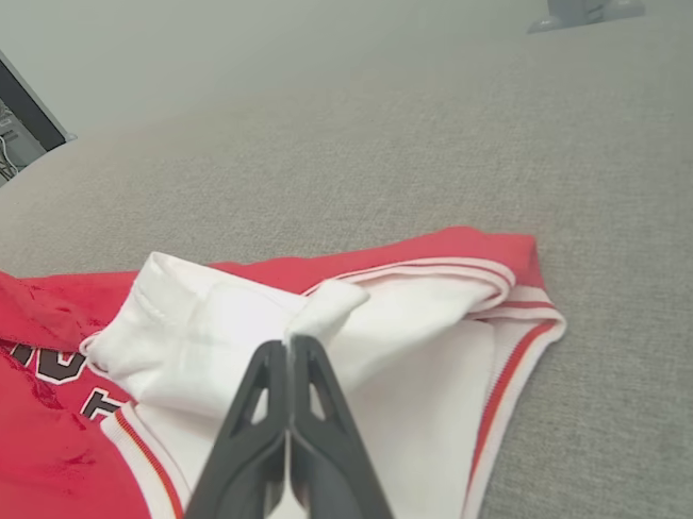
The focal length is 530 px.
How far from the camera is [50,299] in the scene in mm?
284

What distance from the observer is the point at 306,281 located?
229 millimetres

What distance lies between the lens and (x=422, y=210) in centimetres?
24.9

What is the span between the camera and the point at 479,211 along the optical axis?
0.235 m

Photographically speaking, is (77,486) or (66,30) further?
(66,30)

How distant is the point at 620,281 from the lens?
18.5cm

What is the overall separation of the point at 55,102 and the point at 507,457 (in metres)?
1.138

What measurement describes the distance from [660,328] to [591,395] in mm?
31

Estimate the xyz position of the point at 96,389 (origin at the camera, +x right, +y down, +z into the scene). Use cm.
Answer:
(-11.8, 6.2, 23.5)

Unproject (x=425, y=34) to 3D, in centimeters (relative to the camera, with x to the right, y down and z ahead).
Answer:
(9.6, -27.9, 66.4)

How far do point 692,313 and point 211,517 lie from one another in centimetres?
16.1

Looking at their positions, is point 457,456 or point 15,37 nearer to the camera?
point 457,456

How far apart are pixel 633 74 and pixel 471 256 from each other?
16.3 cm

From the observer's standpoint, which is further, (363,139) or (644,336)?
(363,139)

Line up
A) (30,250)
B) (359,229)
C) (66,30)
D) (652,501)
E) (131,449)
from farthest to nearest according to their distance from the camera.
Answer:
(66,30), (30,250), (359,229), (131,449), (652,501)

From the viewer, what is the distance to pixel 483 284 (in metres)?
0.173

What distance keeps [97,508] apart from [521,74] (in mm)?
312

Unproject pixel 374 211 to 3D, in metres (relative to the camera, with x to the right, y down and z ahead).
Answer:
(0.013, -0.024, 0.261)

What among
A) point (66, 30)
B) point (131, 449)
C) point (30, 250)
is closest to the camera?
point (131, 449)

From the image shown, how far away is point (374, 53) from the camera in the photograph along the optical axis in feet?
2.297

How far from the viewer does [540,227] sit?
0.216 m

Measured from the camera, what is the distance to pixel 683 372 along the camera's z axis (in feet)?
0.515

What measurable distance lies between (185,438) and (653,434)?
0.148 meters
